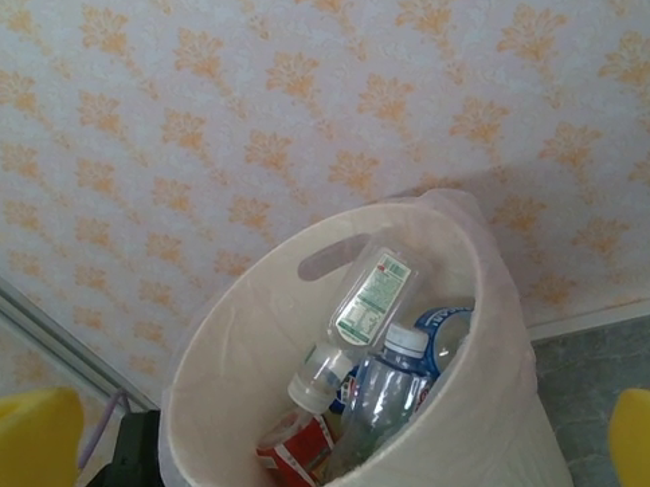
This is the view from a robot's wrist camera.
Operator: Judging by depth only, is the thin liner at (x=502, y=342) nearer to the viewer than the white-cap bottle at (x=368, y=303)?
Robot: yes
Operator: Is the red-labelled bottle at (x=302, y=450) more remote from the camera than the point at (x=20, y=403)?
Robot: yes
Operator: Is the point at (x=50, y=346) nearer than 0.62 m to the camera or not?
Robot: no
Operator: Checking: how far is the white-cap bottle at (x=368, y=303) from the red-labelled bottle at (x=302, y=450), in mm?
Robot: 132
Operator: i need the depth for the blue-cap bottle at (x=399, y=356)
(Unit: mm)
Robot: 406
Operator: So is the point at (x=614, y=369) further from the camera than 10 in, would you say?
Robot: yes
